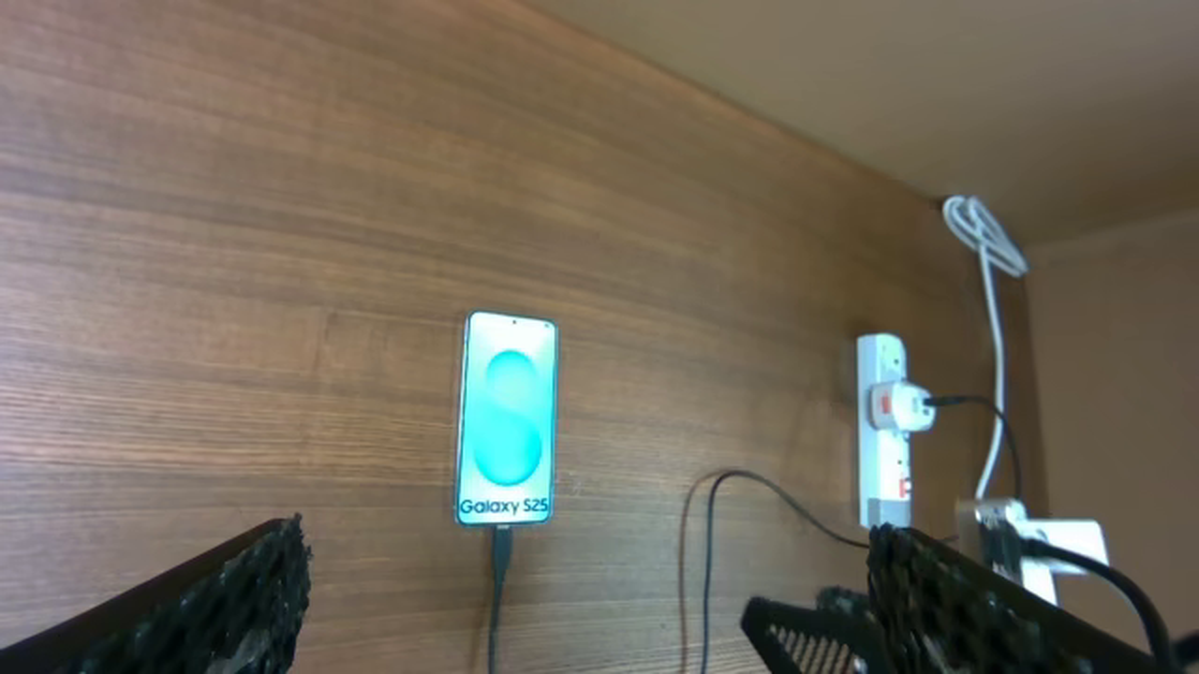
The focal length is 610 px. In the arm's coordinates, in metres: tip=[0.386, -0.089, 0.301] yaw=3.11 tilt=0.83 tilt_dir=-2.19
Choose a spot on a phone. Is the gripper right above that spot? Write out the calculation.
Phone: pixel (510, 354)
Where the gripper would land: (320, 485)
Offset right in the picture ≈ 0.117 m
Offset up in the picture ≈ 0.092 m
Picture right, in the arm's axes = (cos(yaw), sin(yaw)) = (cos(3.11), sin(3.11)) = (-1.000, 0.032)
Picture up, in the arm's axes = (-sin(yaw), cos(yaw)) = (-0.032, -1.000)
Move = offset right × picture right + offset up × picture up = 0.117 × (-1.000, 0.032) + 0.092 × (-0.032, -1.000) = (-0.120, -0.088) m
New position = tip + move = (0.386, -0.089) + (-0.120, -0.088) = (0.266, -0.177) m
Length of the move = √((-0.120)² + (-0.088)²) = 0.149 m
Lined up (within 0.02 m)? 0.149 ≥ 0.02, so no
